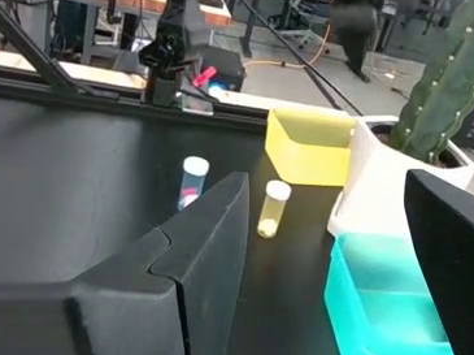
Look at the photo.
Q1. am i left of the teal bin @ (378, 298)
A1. yes

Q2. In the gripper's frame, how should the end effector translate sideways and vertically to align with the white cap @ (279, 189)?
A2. 2.8 centimetres to the left and 17.5 centimetres down

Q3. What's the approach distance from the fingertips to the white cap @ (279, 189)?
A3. 30.8 centimetres

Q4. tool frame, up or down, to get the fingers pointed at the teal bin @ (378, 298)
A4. down

